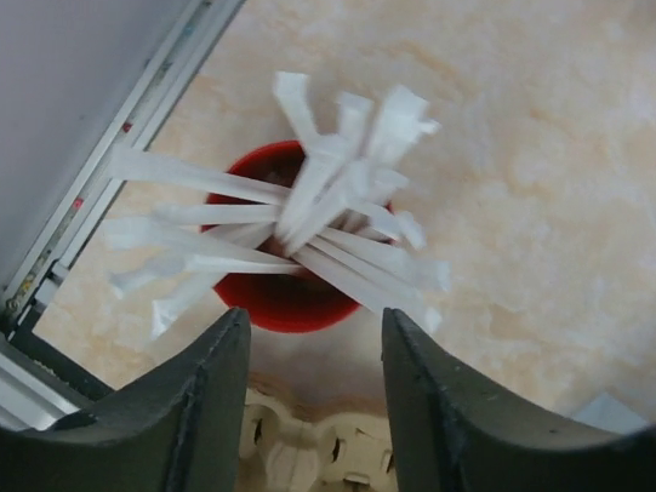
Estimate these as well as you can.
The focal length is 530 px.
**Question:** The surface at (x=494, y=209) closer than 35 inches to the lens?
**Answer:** Yes

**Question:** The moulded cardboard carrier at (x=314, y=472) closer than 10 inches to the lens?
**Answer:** No

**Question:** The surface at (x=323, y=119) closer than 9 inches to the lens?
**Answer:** No

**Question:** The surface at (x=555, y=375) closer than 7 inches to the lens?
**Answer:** No

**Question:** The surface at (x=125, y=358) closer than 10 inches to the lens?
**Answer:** No

